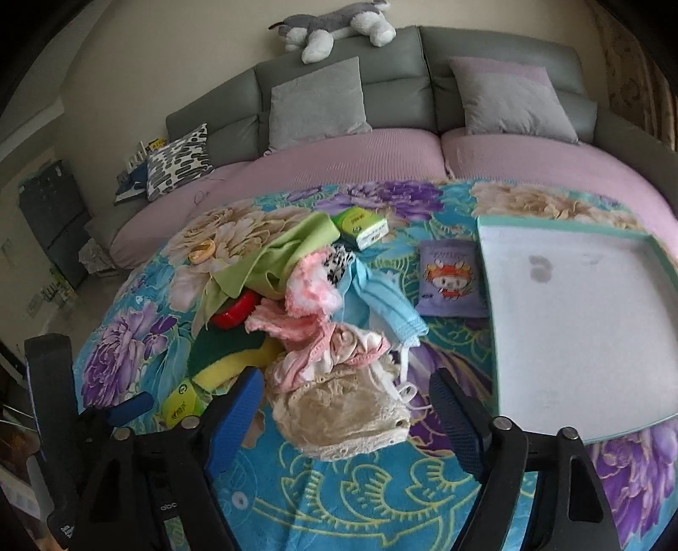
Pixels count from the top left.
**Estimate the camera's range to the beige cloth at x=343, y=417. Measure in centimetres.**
approx. 12.2 centimetres

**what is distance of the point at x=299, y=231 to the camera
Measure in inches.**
approx. 7.6 inches

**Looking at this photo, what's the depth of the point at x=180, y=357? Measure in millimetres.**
approx. 250 millimetres

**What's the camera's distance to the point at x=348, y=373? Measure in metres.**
approx. 0.159 metres

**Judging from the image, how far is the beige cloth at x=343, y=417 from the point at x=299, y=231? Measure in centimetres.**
approx. 13.7 centimetres

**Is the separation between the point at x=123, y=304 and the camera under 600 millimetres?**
yes

